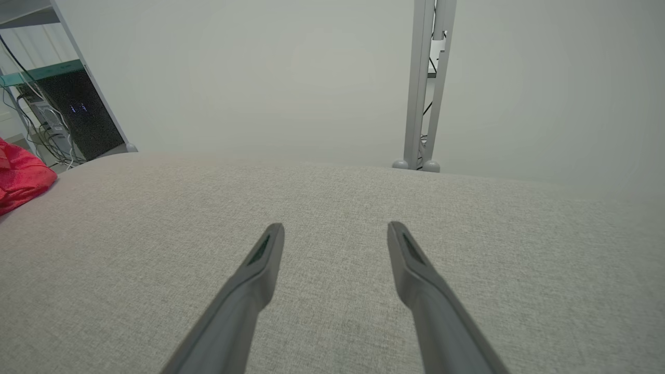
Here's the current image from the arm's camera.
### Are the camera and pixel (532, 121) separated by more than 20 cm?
yep

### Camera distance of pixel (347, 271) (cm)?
The depth is 19.6 cm.

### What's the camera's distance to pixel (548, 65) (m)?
About 0.436 m.

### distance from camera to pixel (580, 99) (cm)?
44.7 cm.

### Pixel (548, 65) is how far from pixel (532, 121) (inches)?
Around 4.0 in.

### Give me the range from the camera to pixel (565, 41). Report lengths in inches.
The depth is 16.1 in.

